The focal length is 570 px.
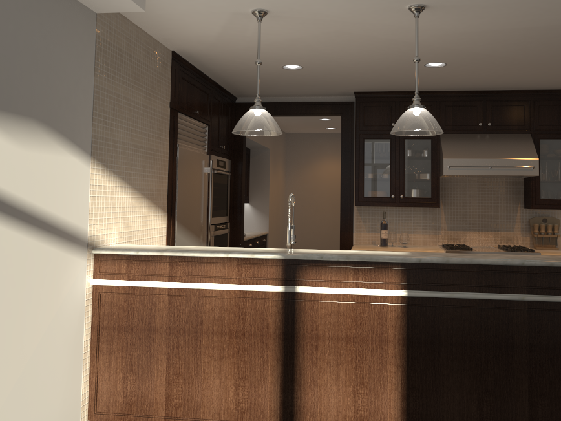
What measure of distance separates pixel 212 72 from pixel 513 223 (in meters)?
3.61

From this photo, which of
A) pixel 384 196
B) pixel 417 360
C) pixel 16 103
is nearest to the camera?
pixel 16 103

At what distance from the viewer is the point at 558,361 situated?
3.04 m

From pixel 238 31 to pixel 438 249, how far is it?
10.5ft

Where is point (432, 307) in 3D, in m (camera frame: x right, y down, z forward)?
(0.83, 0.53, 3.15)

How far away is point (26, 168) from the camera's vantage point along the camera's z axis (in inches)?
109

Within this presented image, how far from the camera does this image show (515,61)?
468 centimetres

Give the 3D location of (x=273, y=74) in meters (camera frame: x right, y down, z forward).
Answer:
(-0.07, -1.30, 5.39)

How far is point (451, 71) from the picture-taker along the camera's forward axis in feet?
16.7

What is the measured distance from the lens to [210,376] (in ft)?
11.0

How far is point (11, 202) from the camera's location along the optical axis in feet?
8.76

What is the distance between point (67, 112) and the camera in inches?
122

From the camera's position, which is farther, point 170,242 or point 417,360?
point 170,242

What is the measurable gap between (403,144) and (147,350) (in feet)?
12.2

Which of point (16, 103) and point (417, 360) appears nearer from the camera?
point (16, 103)

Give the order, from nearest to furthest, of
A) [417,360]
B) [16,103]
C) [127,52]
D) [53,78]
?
1. [16,103]
2. [53,78]
3. [417,360]
4. [127,52]

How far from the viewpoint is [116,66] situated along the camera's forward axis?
363 centimetres

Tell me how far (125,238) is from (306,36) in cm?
191

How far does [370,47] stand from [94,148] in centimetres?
222

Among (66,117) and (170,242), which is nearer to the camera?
(66,117)

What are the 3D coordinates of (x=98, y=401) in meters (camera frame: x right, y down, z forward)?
(-1.06, 1.11, 3.48)

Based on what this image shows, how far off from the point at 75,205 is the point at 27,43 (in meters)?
0.92

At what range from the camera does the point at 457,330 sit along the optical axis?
3.13 m
